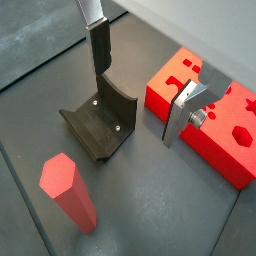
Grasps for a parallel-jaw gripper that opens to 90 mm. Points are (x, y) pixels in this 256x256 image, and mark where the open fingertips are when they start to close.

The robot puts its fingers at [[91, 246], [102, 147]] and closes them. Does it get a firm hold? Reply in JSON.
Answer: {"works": false, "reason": "misses"}

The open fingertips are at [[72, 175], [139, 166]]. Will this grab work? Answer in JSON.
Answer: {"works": false, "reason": "finger_hits_object"}

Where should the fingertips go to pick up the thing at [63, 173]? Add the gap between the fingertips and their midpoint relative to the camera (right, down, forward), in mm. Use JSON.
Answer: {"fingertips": [[46, 215], [87, 166]], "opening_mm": 53, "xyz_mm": [-60, 49, 165]}

